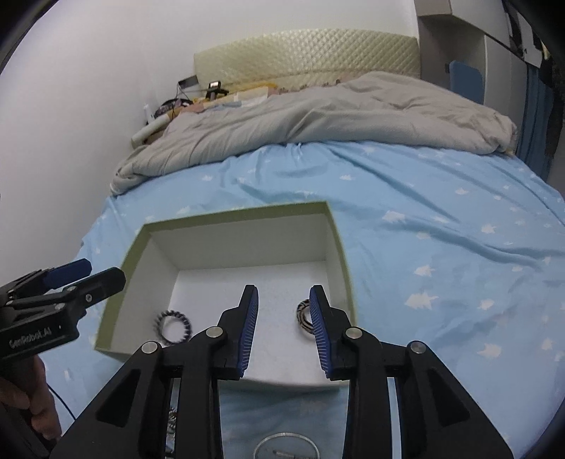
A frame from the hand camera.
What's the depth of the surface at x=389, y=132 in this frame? 19.6 inches
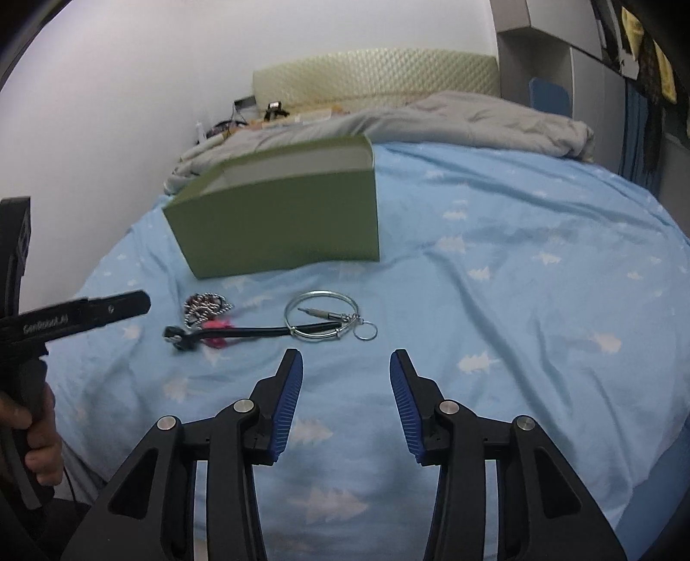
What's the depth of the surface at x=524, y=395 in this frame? 5.5 inches
